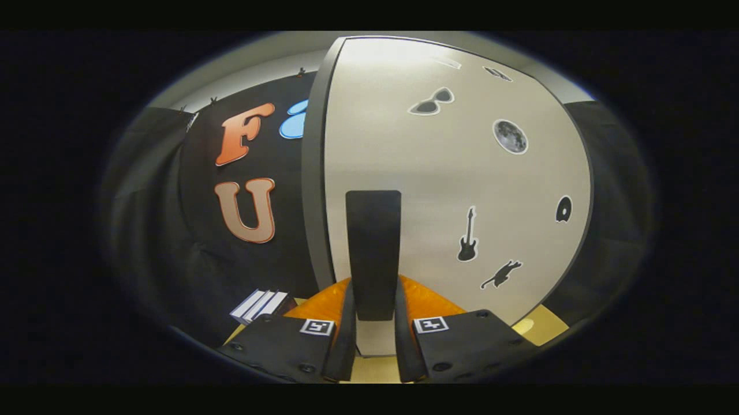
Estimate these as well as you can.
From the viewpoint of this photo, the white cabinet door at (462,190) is 0.15 metres away.
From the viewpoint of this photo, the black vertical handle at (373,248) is 0.11 metres away.
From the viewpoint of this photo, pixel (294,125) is 0.61 metres away.
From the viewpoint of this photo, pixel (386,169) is 0.14 metres away.
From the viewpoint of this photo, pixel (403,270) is 0.17 metres away.
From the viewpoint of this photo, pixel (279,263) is 0.65 metres away.
